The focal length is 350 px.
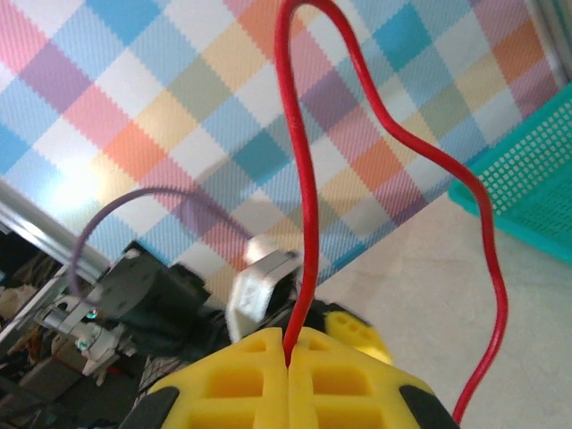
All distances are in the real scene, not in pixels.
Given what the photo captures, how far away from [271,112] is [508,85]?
1.625 ft

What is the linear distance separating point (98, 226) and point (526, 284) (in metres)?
0.771

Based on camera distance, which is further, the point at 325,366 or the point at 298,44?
the point at 298,44

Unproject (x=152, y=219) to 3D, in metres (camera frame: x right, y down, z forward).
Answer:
(-0.273, 0.008, 0.741)

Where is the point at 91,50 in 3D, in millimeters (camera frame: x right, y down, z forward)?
(-327, -285, 599)

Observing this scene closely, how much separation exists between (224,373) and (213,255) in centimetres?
73.9

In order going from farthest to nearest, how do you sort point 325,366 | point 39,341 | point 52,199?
1. point 39,341
2. point 52,199
3. point 325,366

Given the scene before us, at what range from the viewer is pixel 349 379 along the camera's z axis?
0.235ft

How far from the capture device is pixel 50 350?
3.617 m

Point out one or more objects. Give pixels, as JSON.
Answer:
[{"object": "red cable", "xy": [303, 179]}]

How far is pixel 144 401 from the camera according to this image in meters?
0.060

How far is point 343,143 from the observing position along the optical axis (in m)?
0.722

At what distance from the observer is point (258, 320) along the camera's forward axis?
257 mm

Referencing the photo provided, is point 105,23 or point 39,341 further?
point 39,341

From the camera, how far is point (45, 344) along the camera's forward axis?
372.6cm

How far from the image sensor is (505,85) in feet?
2.350

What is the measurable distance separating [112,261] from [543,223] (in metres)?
0.814

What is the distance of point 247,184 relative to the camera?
0.734m
